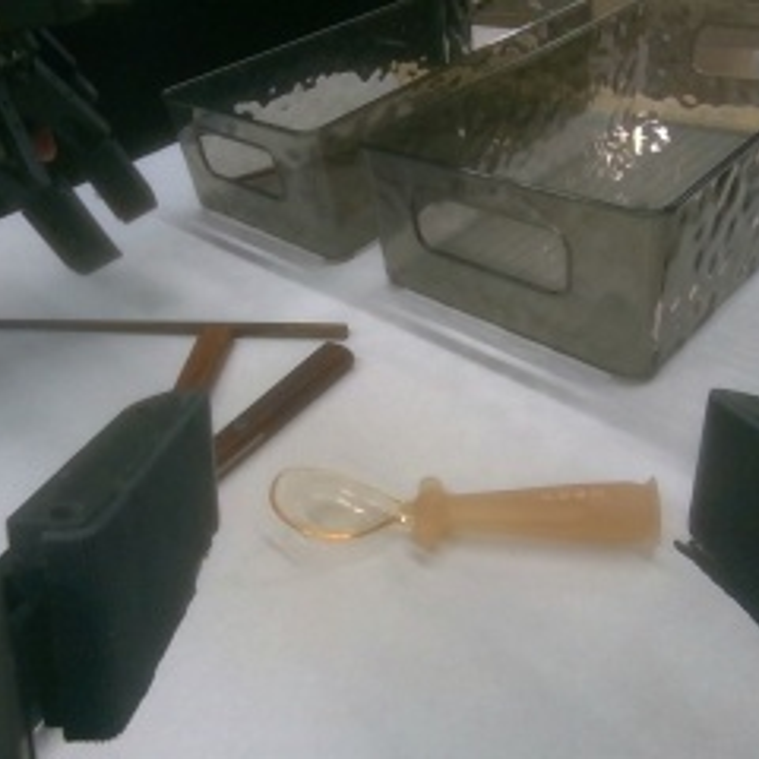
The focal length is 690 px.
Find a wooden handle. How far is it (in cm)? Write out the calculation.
Pixel: (602, 513)
Endpoints: (412, 513), (659, 513)
Size in the image = 659 - 412 = 247 px
Actual size ≈ 8.0 cm
Distance = focal length · actual size / size in the image = 690 · 8.0 / 247 = 22.3 cm
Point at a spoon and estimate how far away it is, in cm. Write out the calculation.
Pixel: (333, 507)
Endpoints: (272, 505), (658, 520)
Size in the image = √((658 - 272)² + (520 - 505)²) = 386 px
Actual size ≈ 13.6 cm
Distance = focal length · actual size / size in the image = 690 · 13.6 / 386 = 24.3 cm
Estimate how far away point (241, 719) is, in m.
0.200
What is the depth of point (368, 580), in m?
0.228
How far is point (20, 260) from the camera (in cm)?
45.3
